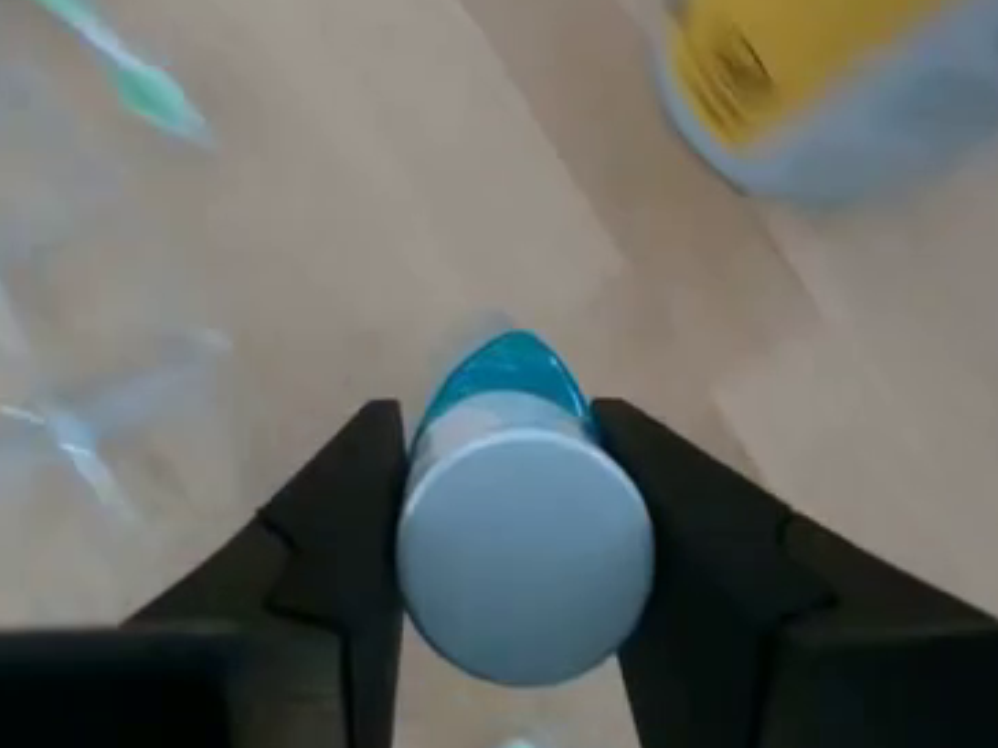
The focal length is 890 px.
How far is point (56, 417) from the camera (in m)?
0.286
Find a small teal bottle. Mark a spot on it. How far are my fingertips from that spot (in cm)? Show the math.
Where the fingertips would meet: at (507, 441), depth: about 10.9 cm
Small teal bottle: at (508, 500), depth: about 7.6 cm
Forward = object depth - fingertip depth = 7.6 - 10.9 = -3.3 cm
Right of the fingertips: about -0.3 cm
Down from the fingertips: about -0.1 cm
Total distance = sqrt(forward^2 + right^2 + down^2) = sqrt((-3.3)^2 + (-0.3)^2 + (-0.1)^2) = 3.3 cm
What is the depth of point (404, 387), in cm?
29.1
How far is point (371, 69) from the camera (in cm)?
30.6
